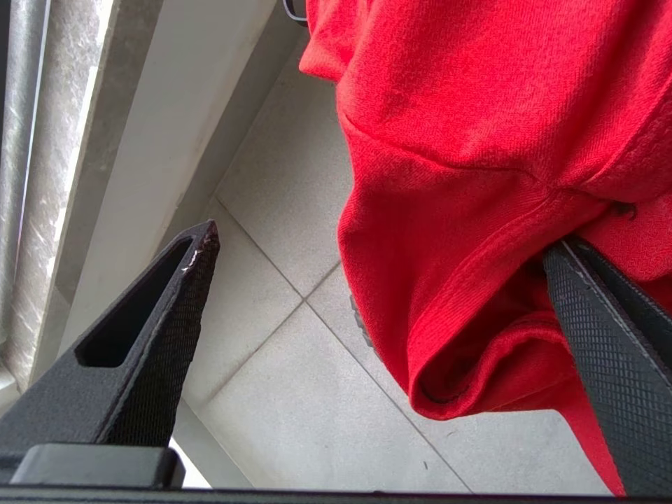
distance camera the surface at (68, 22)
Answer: 38.7 centimetres or so.
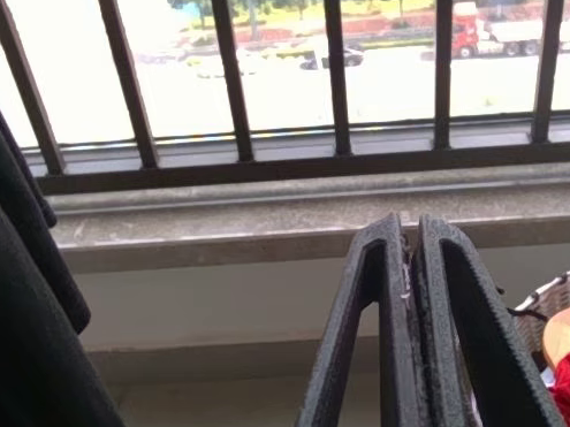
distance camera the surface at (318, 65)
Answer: 95.2 centimetres or so.
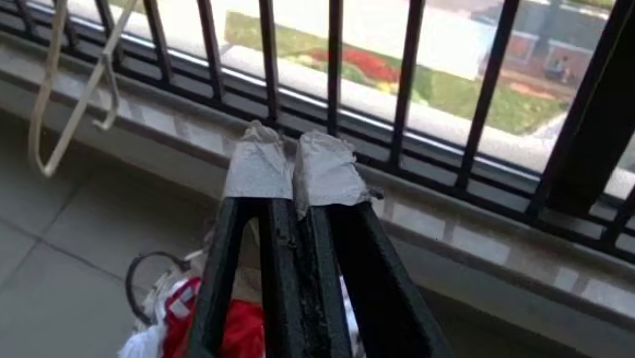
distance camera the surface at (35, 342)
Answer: 150.2 centimetres or so.
